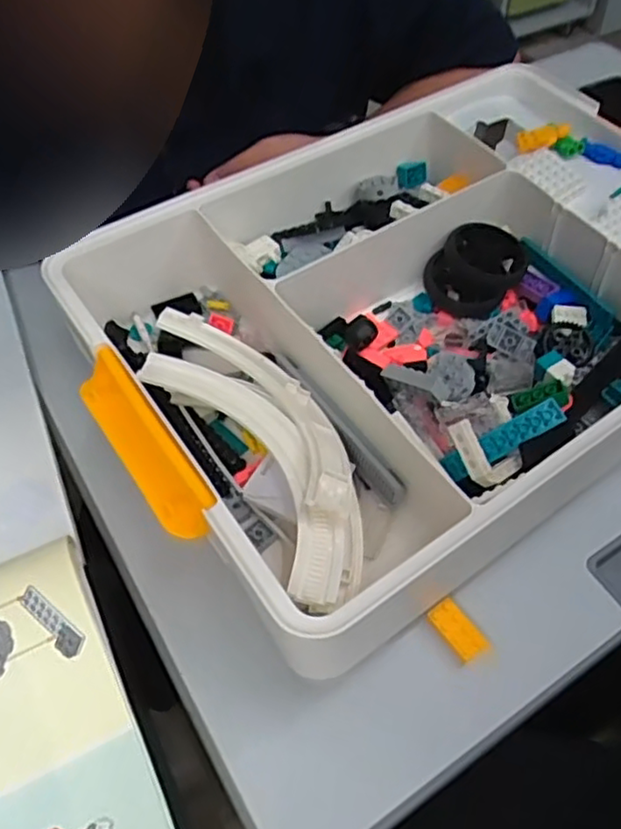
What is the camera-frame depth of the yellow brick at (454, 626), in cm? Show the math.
Opposite edges: (436, 603), (480, 656)
Actual span parallel to the image plane ≈ 3.7 cm
Apparent span = √((480 − 436)² + (656 − 603)²) = 69 px
Focal length ≈ 670 px
Distance = focal length × actual span / apparent span = 670 × 3.7 / 69 = 35.9 cm
